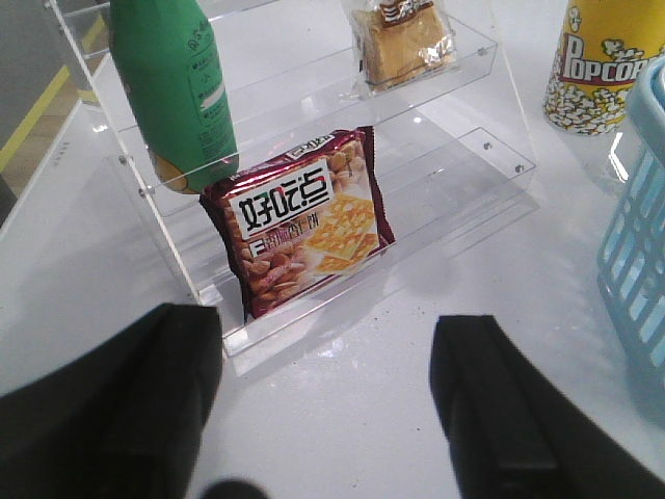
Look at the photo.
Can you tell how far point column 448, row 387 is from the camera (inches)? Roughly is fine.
4 inches
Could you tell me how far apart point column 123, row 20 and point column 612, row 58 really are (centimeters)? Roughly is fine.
45 centimeters
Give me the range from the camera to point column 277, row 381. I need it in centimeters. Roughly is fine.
40 centimeters
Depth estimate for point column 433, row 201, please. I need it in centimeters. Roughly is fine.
52 centimeters
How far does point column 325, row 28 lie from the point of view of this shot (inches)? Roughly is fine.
30 inches
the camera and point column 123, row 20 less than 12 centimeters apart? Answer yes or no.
No
